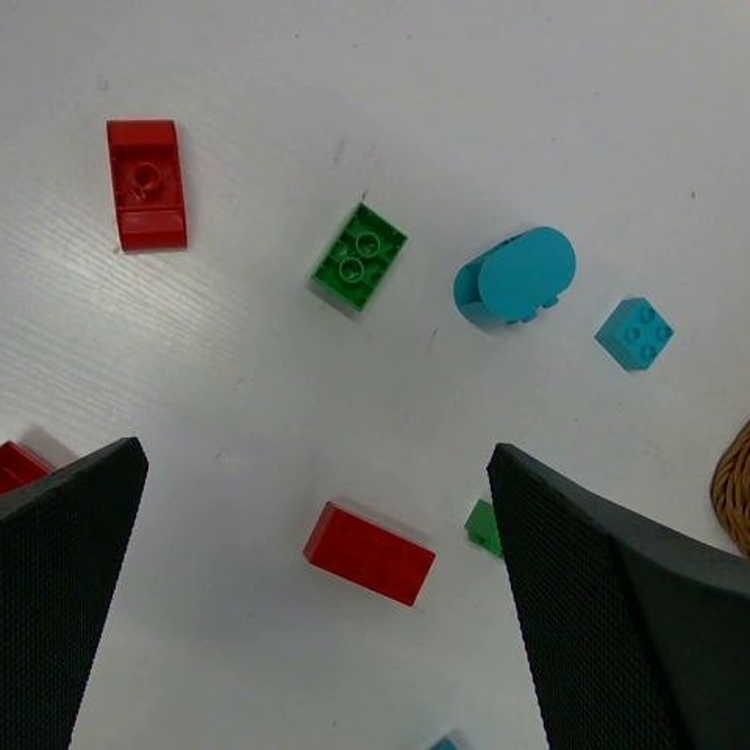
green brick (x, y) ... (360,257)
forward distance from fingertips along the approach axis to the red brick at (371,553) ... 5 centimetres
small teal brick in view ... Yes
